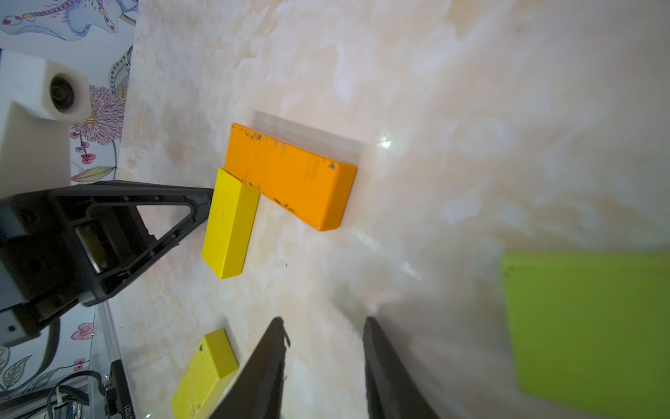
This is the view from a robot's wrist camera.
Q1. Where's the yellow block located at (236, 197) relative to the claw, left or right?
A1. left

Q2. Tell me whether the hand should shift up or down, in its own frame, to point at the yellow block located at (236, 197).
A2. up

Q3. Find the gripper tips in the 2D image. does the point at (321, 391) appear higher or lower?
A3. lower

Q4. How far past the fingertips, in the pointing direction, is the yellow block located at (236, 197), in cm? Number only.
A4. 6.0

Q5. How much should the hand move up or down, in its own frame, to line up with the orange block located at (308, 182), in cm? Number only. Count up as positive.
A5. +5.0

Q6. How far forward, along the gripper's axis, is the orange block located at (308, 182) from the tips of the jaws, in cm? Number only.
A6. 3.2

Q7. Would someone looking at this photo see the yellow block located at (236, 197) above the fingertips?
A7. yes

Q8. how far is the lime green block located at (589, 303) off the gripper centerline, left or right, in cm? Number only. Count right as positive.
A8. +5.7

